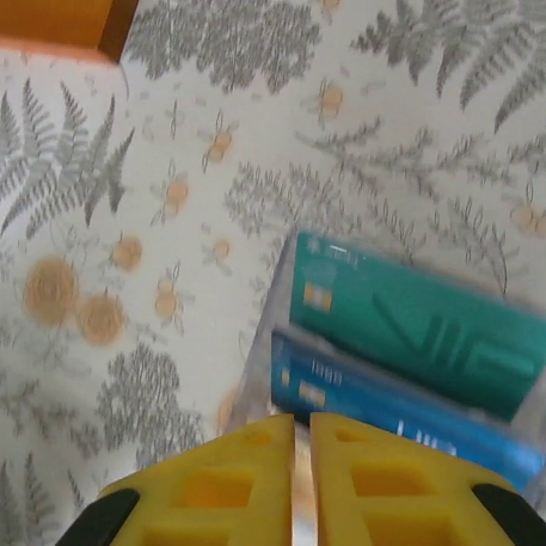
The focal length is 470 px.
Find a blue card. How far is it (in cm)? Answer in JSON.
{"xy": [390, 409], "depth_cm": 15.7}
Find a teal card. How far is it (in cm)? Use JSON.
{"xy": [437, 325], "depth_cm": 14.9}
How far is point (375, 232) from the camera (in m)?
0.215
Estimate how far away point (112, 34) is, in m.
0.269
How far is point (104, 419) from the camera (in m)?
0.249
